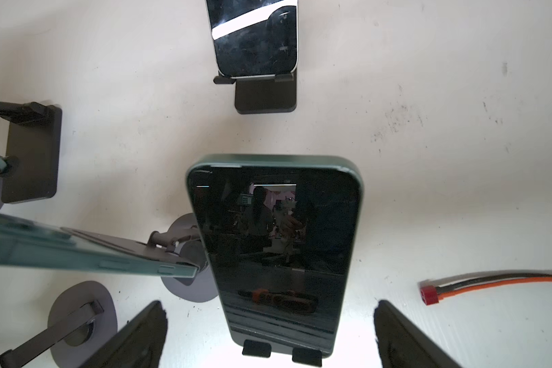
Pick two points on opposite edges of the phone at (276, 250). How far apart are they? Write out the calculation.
Physical size ≈ 7.4 cm
Endpoints: (201, 237), (350, 263)
Size in pixels = √((350 - 201)² + (263 - 237)²) = 151 px
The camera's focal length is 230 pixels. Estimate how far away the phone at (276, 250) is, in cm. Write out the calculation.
Distance from the camera = focal length × physical size / size in pixels = 230 × 7.4 / 151 = 11.3 cm
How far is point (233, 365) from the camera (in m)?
0.220
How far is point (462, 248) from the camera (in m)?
0.211
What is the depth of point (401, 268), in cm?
21.6
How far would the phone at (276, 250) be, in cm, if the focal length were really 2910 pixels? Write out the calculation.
Distance from the camera = focal length × physical size / size in pixels = 2910 × 7.4 / 151 = 142.6 cm
